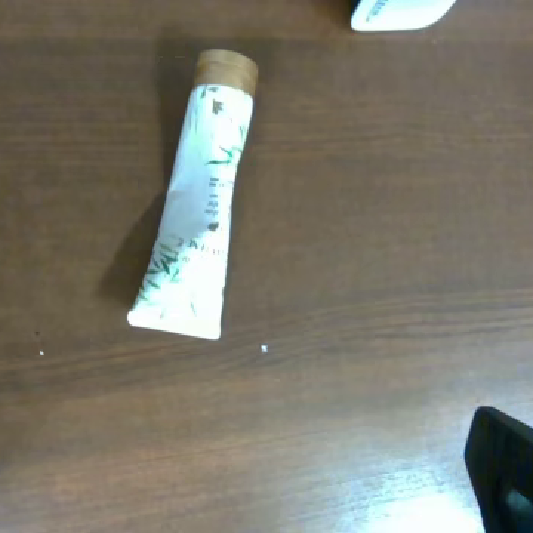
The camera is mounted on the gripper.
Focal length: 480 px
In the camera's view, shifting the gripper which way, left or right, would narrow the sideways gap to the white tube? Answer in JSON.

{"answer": "left"}

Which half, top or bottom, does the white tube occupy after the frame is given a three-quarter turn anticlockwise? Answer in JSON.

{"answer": "top"}

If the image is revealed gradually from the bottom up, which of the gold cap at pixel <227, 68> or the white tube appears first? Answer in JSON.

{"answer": "the white tube"}

